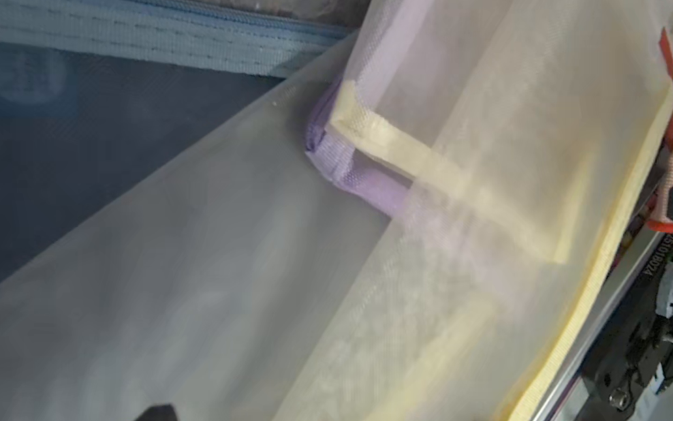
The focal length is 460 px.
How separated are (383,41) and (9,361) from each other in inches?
4.96

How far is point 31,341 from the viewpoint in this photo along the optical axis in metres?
0.125

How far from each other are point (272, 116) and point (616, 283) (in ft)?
0.833

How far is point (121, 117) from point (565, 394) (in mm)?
279

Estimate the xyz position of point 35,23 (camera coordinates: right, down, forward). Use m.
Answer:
(-0.069, -0.041, 0.108)

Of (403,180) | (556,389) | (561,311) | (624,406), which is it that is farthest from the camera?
(624,406)

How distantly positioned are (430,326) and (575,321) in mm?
74

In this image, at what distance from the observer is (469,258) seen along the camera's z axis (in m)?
0.152

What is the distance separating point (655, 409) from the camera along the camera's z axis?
1.159ft

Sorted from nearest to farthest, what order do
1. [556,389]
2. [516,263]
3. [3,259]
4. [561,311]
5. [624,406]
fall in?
[3,259]
[516,263]
[561,311]
[556,389]
[624,406]

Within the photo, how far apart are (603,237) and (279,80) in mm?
143

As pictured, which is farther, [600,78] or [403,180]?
[600,78]

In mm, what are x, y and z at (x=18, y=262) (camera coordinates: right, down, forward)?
(-77, 11, 119)

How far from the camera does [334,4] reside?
0.472 ft

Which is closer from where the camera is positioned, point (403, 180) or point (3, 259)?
point (3, 259)

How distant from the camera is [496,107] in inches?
5.62

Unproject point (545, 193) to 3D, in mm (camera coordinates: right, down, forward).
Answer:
(77, -6, 163)

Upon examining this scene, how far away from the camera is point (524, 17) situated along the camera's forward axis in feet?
0.457

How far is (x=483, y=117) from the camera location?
0.464 ft

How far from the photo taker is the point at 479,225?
0.150 meters

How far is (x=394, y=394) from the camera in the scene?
155 millimetres

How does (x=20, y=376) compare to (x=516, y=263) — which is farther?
(x=516, y=263)
